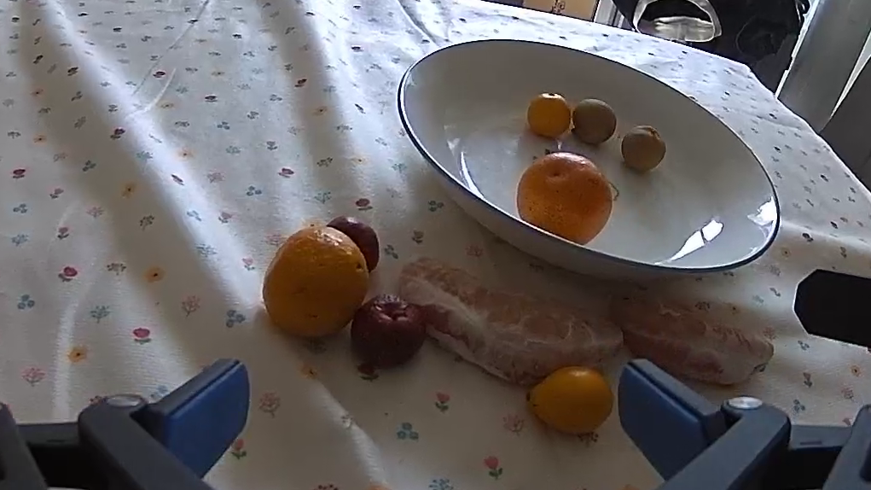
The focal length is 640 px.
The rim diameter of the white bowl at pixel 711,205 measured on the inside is 19 cm.
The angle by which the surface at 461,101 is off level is 38°.
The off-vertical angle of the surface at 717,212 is 47°.
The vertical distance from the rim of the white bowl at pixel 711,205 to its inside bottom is 3 cm.
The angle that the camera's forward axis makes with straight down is 50°.
